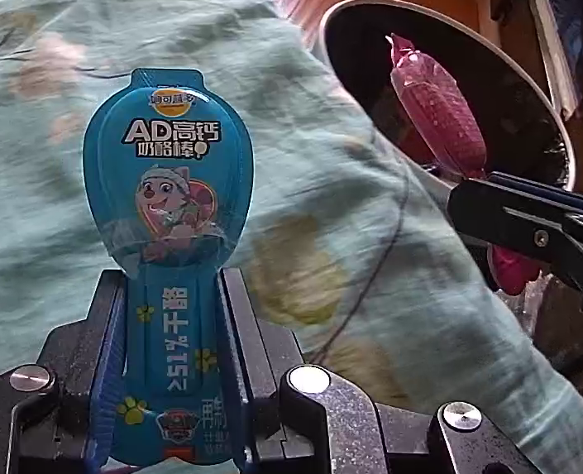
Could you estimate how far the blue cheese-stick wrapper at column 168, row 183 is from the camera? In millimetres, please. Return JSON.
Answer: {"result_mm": 117}
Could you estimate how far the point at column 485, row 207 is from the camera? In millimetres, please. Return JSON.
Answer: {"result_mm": 162}
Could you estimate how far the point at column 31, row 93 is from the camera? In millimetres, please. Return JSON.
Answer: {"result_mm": 183}
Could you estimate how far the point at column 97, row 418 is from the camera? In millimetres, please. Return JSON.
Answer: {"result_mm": 72}
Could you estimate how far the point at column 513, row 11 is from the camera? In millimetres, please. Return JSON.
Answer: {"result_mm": 1089}
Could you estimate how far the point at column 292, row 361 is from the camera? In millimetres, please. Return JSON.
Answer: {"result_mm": 91}
